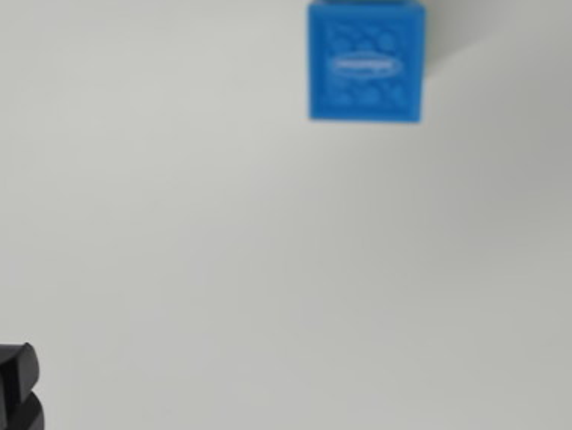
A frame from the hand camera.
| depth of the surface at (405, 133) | 46.1cm |
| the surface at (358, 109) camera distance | 35.3cm |
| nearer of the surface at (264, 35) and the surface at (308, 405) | The surface at (264, 35) |
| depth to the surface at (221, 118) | 47.0cm |
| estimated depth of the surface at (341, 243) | 49.2cm |
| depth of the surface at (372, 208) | 48.1cm |
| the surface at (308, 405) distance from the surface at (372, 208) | 15.1cm |
